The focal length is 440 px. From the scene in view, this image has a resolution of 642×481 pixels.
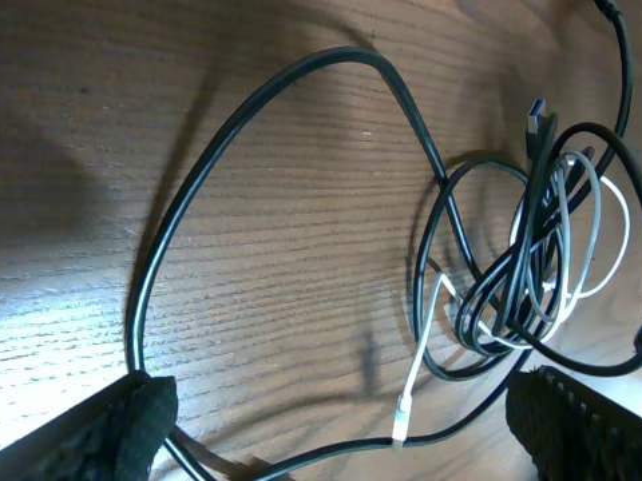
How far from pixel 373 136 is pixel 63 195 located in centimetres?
11.0

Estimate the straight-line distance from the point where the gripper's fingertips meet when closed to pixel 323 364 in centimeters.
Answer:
9.6

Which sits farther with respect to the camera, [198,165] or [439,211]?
[439,211]

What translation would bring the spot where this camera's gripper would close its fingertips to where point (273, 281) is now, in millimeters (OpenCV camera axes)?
(-21, -19, 67)

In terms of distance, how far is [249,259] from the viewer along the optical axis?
15.4cm

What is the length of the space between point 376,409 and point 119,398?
0.539ft

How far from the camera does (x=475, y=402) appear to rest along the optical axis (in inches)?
11.20

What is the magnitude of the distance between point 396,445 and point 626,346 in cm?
39.1

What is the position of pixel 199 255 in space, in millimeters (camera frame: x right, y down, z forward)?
(-39, 5, 143)

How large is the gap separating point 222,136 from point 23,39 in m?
0.052

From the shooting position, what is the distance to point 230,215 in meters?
0.146

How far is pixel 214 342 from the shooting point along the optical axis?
0.154 meters

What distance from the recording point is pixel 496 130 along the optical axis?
8.84 inches

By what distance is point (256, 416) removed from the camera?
174 millimetres

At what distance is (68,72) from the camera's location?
0.361 feet

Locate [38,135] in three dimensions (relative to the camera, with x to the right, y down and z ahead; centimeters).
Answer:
(-7.0, -2.6, 10.9)

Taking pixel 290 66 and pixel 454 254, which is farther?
pixel 454 254

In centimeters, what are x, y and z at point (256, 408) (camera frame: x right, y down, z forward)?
(-2.5, 6.6, 17.3)

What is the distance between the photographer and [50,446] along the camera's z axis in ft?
0.204

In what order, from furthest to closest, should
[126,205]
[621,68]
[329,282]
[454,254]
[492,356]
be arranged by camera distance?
[621,68] > [492,356] > [454,254] > [329,282] > [126,205]

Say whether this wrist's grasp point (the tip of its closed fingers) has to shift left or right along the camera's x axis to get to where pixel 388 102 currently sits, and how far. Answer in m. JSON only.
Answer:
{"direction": "right", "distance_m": 0.024}

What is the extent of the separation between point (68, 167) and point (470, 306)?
0.185 metres

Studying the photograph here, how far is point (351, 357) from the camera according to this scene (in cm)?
19.8

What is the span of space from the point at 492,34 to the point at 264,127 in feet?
0.433

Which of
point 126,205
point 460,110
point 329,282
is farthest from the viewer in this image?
point 460,110

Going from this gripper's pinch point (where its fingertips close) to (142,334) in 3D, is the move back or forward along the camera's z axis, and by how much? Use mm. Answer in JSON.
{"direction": "forward", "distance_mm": 41}
